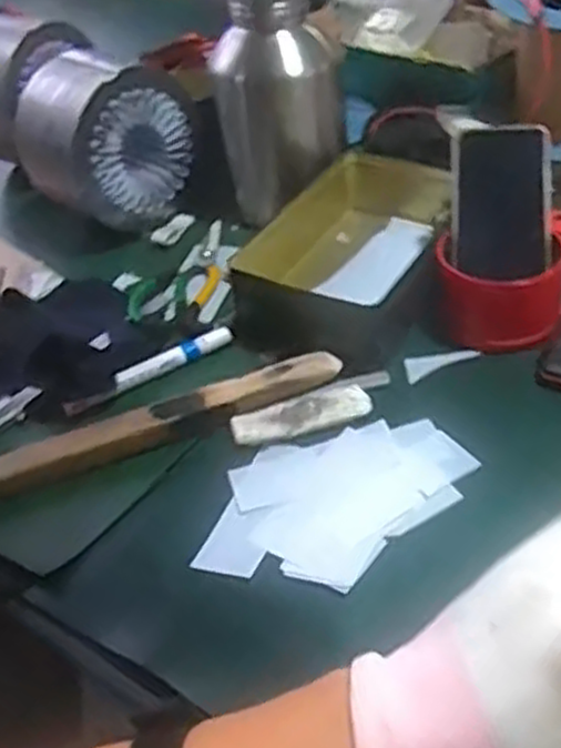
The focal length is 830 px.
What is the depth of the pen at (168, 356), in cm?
67.3
